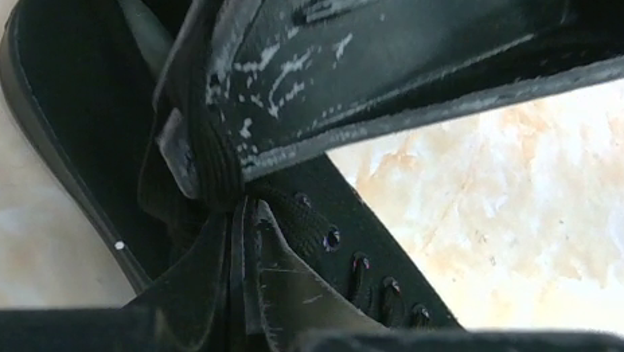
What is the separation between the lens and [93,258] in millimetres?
191

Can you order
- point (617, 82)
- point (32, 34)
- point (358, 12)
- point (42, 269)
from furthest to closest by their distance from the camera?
point (617, 82) → point (42, 269) → point (32, 34) → point (358, 12)

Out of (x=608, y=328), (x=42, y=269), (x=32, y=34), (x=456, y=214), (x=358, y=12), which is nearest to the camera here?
(x=358, y=12)

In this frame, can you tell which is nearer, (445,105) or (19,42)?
(445,105)

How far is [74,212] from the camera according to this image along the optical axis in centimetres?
19.0

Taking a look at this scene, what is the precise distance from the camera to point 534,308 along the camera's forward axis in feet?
0.97

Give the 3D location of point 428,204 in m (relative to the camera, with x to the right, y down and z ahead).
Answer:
(0.052, 0.013, 0.273)

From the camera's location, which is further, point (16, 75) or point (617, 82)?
point (617, 82)

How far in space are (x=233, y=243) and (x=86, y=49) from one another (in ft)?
0.24

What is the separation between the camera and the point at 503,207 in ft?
0.98

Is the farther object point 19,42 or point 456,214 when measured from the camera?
point 456,214

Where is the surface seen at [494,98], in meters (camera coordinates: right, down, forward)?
(0.030, -0.013, 0.099)

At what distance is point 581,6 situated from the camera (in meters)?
0.10

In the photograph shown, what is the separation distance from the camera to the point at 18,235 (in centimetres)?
17.9

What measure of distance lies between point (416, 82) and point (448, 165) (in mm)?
186

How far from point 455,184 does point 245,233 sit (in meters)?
0.18

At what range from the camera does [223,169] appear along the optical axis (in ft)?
0.33

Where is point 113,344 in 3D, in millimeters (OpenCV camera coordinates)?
(-12, 10, 33)

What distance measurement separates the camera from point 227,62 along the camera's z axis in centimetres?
9.3

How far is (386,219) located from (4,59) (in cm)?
16.6

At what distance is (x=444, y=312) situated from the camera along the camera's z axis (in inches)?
8.53

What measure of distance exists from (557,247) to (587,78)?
23.6 cm

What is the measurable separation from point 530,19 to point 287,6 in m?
0.04
